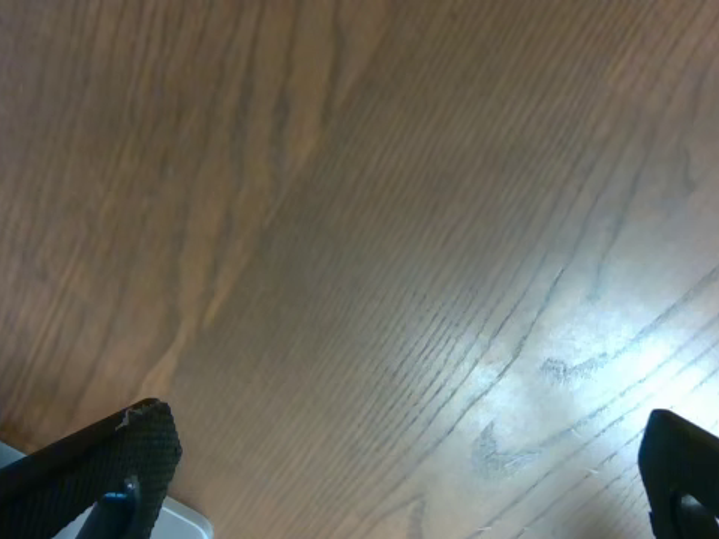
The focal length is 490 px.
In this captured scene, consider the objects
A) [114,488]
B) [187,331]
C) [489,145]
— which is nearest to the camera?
[114,488]

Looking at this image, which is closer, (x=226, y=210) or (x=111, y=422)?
(x=111, y=422)

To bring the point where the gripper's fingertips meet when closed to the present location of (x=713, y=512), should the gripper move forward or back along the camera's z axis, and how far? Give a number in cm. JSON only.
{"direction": "back", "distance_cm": 2.8}

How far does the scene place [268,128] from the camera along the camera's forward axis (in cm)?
26.3

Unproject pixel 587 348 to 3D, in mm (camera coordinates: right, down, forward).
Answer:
(136, 47, 277)

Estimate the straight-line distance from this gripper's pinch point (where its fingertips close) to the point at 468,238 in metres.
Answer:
0.187

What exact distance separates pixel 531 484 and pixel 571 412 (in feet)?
0.196

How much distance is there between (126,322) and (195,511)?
14.8cm

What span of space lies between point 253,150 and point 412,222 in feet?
0.310

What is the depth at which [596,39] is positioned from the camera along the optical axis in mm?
227

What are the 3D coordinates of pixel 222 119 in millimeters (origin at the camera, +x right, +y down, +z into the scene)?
(-72, -80, 265)

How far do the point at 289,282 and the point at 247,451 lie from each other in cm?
12.7

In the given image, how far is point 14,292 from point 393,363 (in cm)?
23.9

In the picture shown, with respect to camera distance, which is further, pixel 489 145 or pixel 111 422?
pixel 489 145

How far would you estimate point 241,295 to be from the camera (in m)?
0.297

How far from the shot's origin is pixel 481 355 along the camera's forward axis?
0.944ft

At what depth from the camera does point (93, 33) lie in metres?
0.261

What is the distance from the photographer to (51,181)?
29.1cm

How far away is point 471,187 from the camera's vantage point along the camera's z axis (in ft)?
0.846

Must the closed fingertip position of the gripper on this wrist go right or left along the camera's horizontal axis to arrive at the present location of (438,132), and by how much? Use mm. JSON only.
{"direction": "right", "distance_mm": 33}

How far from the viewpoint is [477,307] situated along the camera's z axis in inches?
10.97

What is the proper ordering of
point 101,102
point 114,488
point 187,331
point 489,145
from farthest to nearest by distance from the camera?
point 187,331
point 101,102
point 489,145
point 114,488

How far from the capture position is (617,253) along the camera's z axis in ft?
0.846

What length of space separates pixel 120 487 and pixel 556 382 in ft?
0.847

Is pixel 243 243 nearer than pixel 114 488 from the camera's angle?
No

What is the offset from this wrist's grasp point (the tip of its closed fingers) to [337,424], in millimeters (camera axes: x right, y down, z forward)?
(-21, 66, 222)

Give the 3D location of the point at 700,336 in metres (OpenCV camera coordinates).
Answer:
(0.199, 0.039, 0.265)
